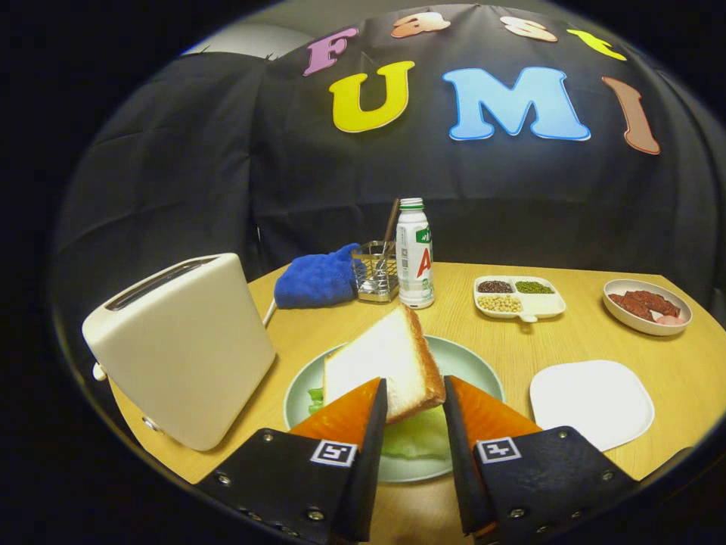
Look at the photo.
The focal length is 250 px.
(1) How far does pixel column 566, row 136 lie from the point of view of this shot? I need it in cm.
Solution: approx. 34.1 cm
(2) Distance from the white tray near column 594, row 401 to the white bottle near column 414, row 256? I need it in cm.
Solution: approx. 35.2 cm
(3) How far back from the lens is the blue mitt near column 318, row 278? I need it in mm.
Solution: approx. 502 mm
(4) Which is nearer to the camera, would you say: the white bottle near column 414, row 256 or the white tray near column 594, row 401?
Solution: the white tray
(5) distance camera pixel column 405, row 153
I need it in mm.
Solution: approx. 608 mm
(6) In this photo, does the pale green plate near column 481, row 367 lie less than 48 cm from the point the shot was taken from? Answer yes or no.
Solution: yes
